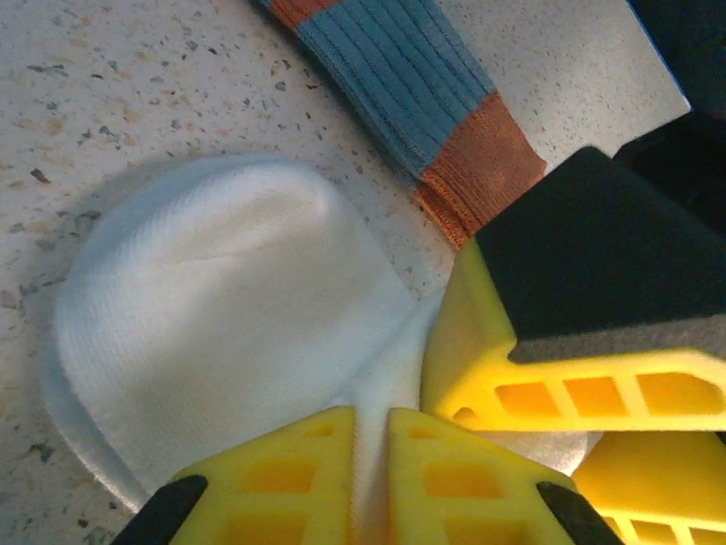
What is the distance between the camera and the spot at pixel column 454, row 250? In cm, please. Reply in plain English. 16.0 centimetres or so.
Need to know if the spot at pixel column 606, row 329 is further from the camera than the spot at pixel column 381, row 224. Answer yes or no. No
Depth to the spot at pixel column 159, row 246, please. In cm, please. Reply in plain English. The depth is 9.3 centimetres.
